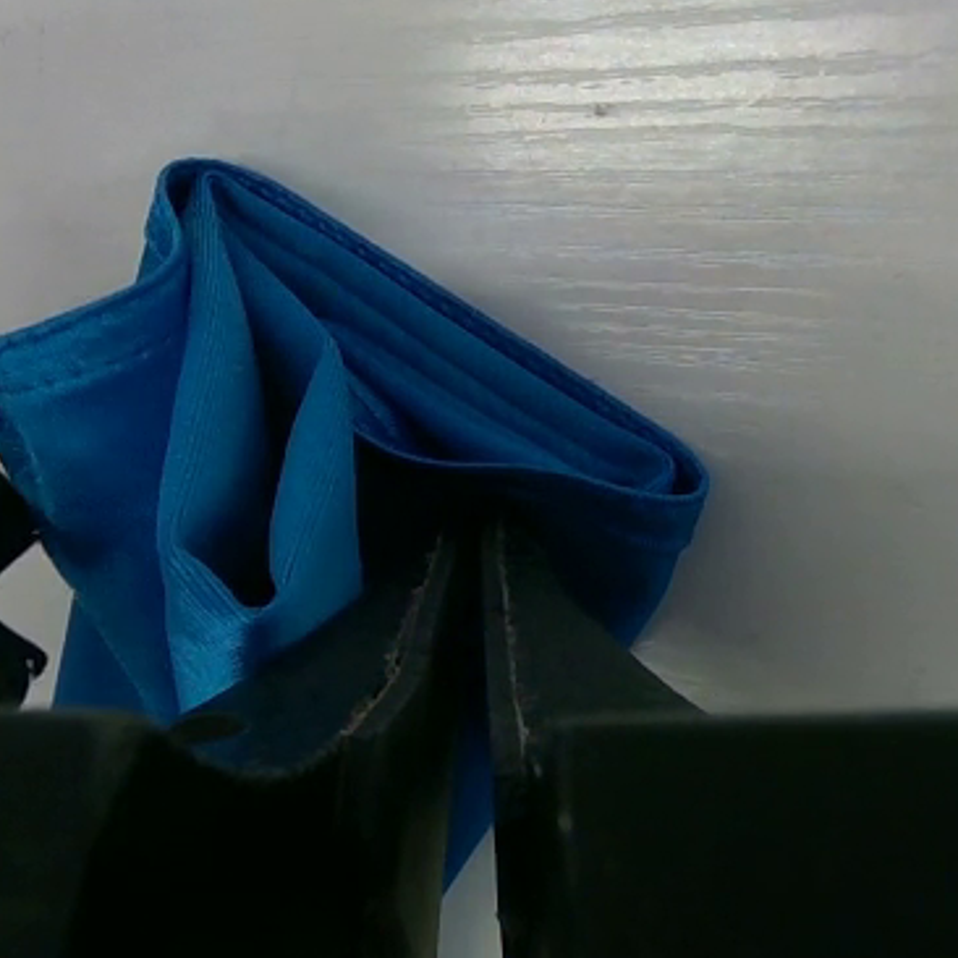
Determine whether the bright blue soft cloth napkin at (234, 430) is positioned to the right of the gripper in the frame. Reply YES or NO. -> NO.
